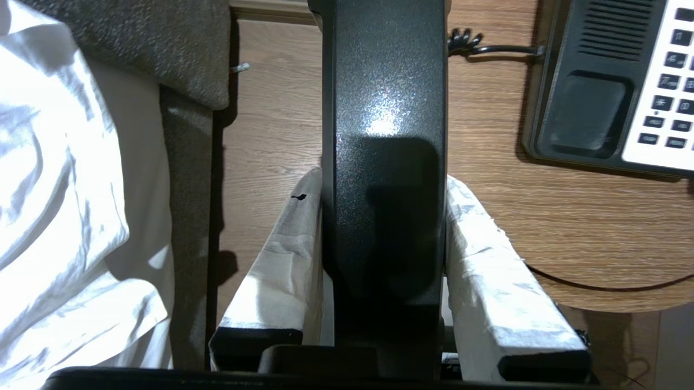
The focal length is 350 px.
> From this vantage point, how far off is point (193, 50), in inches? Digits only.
21
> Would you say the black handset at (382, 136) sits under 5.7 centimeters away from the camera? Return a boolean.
False
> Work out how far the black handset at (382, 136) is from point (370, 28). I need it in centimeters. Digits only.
3
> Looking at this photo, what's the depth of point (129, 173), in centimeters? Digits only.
42
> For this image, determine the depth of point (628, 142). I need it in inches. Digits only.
11
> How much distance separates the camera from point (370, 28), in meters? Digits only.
0.09
